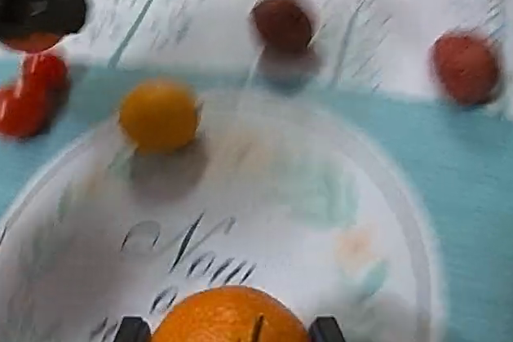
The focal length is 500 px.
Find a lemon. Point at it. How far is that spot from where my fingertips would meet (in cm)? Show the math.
Where the fingertips would meet: at (232, 337), depth ≈ 12.9 cm
Lemon: at (160, 112), depth ≈ 20.7 cm
Forward = object depth - fingertip depth = 20.7 - 12.9 = 7.8 cm
Right of the fingertips ≈ -3.0 cm
Down from the fingertips ≈ -7.3 cm
Total distance = sqrt(forward^2 + right^2 + down^2) = sqrt(7.8^2 + (-3.0)^2 + (-7.3)^2) = 11.1 cm
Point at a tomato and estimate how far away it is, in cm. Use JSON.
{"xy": [15, 112], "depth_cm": 24.0}
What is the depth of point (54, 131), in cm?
25.4
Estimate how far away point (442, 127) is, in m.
0.199
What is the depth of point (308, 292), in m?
0.178
